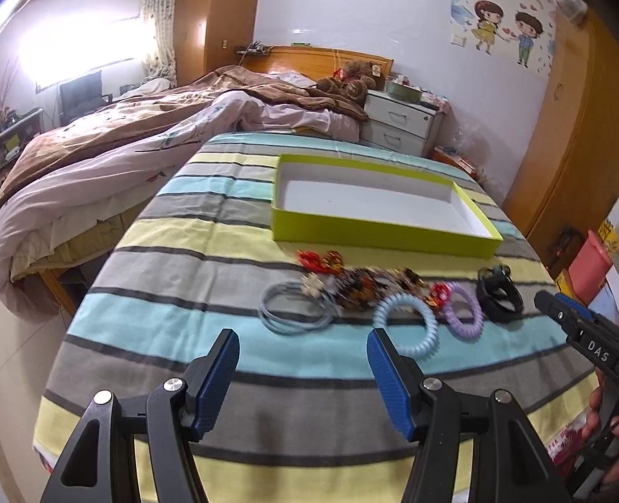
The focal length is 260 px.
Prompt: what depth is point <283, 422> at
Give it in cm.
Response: Around 12.3 cm.

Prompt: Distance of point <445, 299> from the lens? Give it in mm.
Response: Around 190 mm.

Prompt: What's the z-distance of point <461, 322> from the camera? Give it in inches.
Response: Around 7.7 in.

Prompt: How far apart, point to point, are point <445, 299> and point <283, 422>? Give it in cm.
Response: Around 15.6 cm.

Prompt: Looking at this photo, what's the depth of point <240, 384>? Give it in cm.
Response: Around 13.7 cm.

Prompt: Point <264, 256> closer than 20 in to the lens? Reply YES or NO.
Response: YES.

